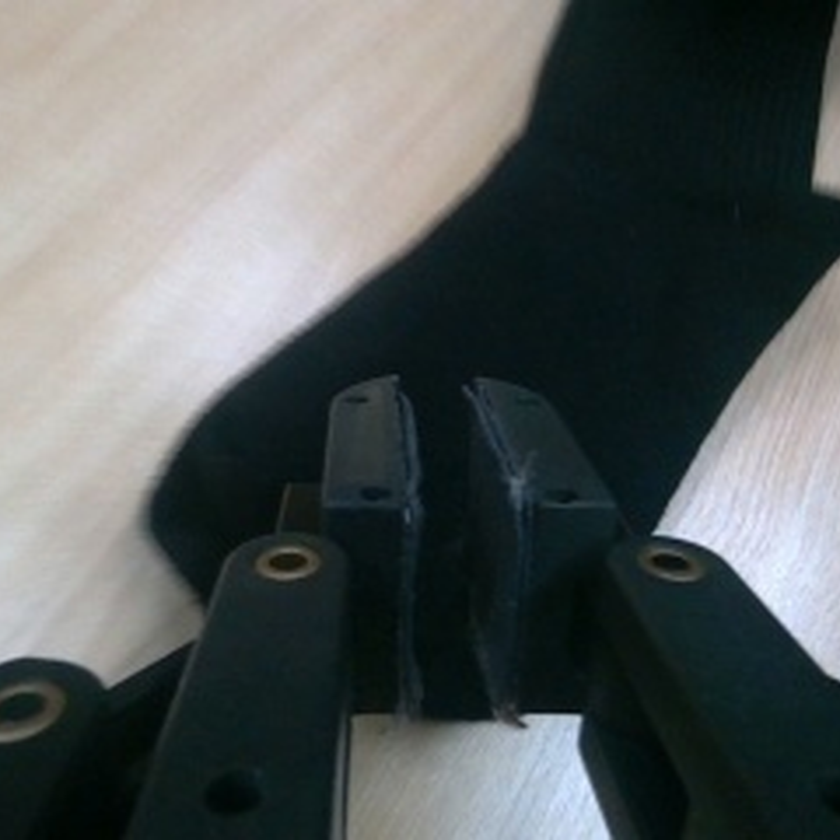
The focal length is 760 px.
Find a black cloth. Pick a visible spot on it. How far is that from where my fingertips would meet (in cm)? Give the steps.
Where the fingertips would meet: pixel (428, 471), depth: about 11.4 cm
Black cloth: pixel (603, 288), depth: about 19.2 cm
Forward = object depth - fingertip depth = 19.2 - 11.4 = 7.8 cm
Right of the fingertips: about 5.1 cm
Down from the fingertips: about -4.1 cm
Total distance = sqrt(forward^2 + right^2 + down^2) = sqrt(7.8^2 + 5.1^2 + (-4.1)^2) = 10.2 cm
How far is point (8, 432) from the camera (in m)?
0.167
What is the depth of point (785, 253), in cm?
20.0
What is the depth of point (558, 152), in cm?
21.7
